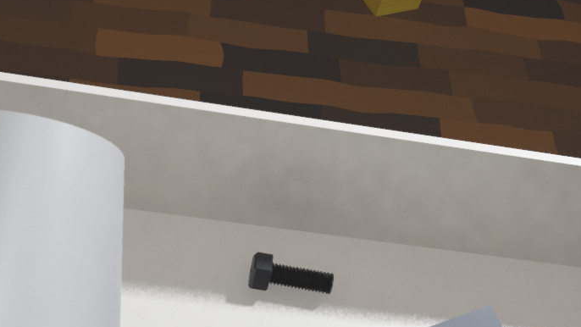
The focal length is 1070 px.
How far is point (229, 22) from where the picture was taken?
0.606 metres

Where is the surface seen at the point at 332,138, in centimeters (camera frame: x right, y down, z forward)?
(1.8, -1.1, 46.2)

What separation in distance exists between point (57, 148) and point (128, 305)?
16.6 centimetres

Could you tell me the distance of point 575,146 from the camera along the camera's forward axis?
59.9 cm

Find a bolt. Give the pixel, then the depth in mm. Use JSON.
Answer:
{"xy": [286, 275], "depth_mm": 478}

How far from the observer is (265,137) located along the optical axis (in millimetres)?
461

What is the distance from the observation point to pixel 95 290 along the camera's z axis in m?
0.309

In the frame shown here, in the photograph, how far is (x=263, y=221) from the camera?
505 mm

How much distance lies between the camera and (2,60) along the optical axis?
0.549 m

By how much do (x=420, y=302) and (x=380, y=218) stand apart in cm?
4.3

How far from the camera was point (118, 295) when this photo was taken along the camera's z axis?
0.324 meters

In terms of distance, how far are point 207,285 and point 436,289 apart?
0.359 feet

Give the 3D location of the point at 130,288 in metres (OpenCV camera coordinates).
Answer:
(-0.070, 0.054, 0.470)

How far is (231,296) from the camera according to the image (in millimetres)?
478

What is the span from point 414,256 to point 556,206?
0.071 m
